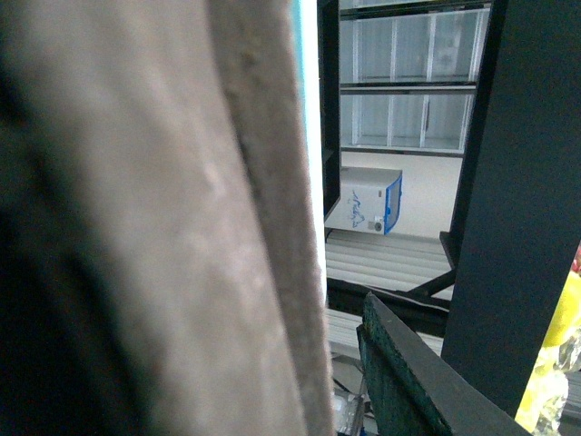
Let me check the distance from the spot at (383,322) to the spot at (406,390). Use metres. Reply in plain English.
The actual distance between the spot at (383,322) and the spot at (406,390) is close to 0.016 meters.
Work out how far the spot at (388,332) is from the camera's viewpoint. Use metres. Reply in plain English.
The spot at (388,332) lies at roughly 0.085 meters from the camera.
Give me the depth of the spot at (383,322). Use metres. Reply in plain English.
The depth of the spot at (383,322) is 0.087 meters.
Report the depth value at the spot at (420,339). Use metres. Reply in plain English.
In this image, the depth of the spot at (420,339) is roughly 0.073 meters.
